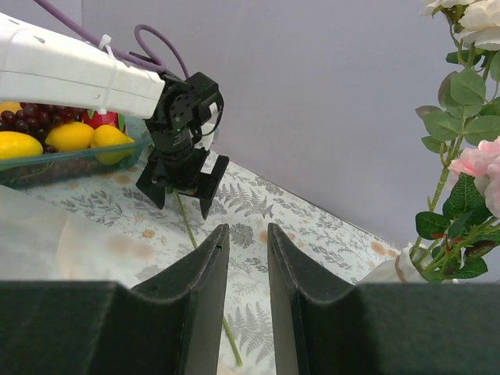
Starting above the vase at (398, 269), does the gripper need to move right in the image to reach the long green stem at (231, 343)?
=> no
One person says the long green stem at (231, 343) is left of the vase at (398, 269) in the camera view; another says right. Which word did the correct person use: right or left?
=> left
